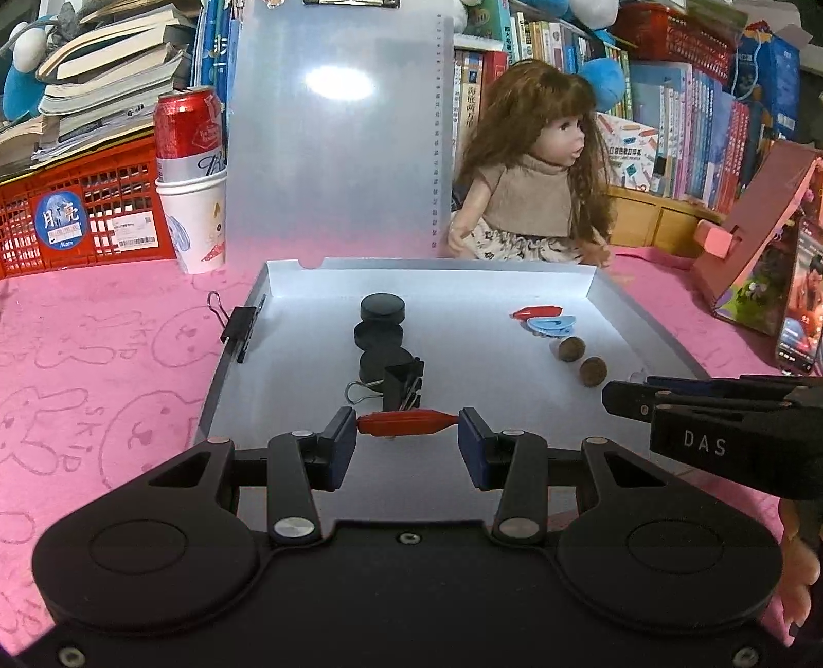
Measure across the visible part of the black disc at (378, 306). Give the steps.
Actual span ~ 3.2 cm
Endpoints: (360, 305), (404, 309)
Apparent span = sqrt((404 - 360)**2 + (309 - 305)**2) = 44 px
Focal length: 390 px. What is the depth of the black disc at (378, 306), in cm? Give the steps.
Depth = focal length * actual span / apparent span = 390 * 3.2 / 44 = 28.4 cm
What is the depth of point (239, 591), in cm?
4.2
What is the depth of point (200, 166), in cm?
28.4
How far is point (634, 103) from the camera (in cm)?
42.9
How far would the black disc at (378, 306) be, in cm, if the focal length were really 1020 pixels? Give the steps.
Depth = focal length * actual span / apparent span = 1020 * 3.2 / 44 = 74.2 cm
